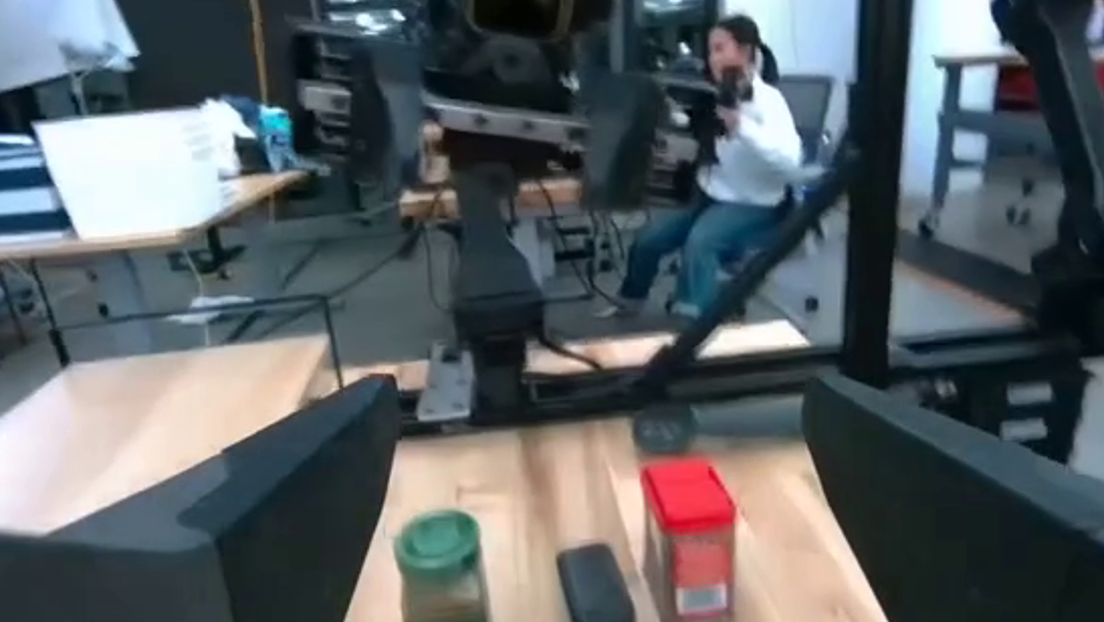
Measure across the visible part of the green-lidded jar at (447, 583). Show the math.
Actual size ≈ 4.1 cm
Edge pixels: (403, 588), (483, 579)
Apparent size = √((483 − 403)² + (588 − 579)²) = 81 px
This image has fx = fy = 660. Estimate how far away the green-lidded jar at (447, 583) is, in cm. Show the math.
Depth = focal length × actual size / apparent size = 660 × 4.1 / 81 = 33.4 cm
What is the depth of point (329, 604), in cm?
8.2
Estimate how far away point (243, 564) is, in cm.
6.2
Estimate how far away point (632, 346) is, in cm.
81.5
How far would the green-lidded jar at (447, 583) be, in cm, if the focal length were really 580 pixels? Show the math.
Depth = focal length × actual size / apparent size = 580 × 4.1 / 81 = 29.4 cm
